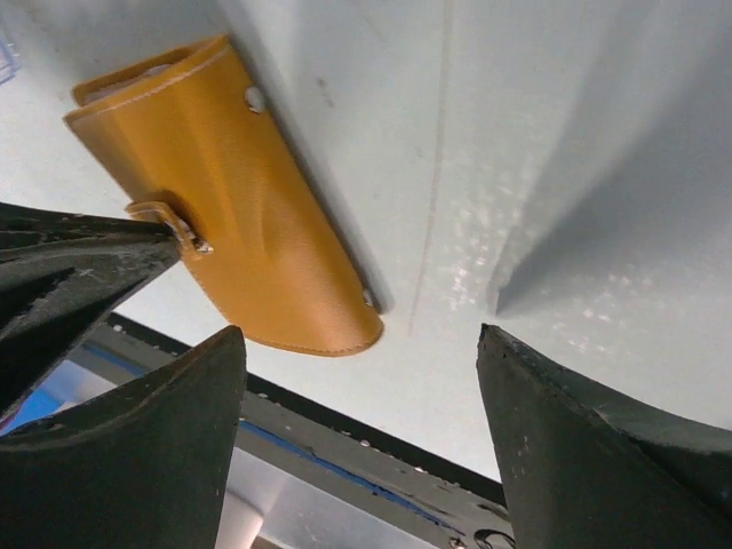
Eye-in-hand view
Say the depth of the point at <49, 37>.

About 14.9 cm.

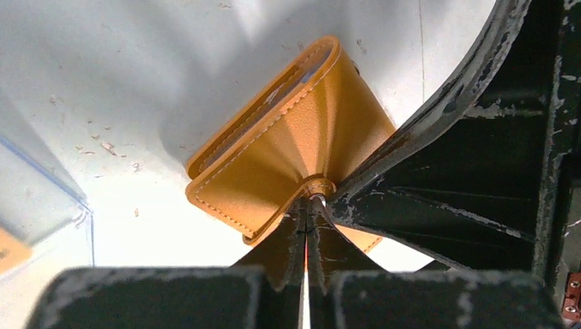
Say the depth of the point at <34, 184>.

About 11.9 cm.

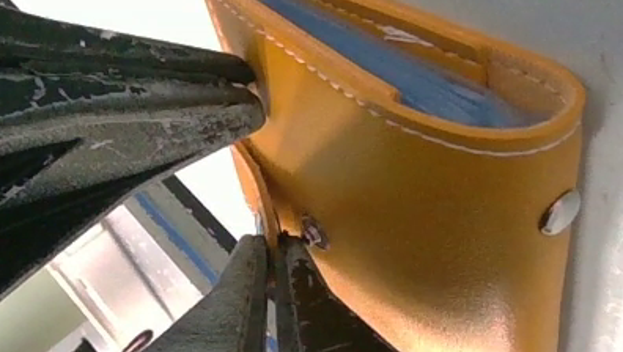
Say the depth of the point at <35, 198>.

About 11.8 cm.

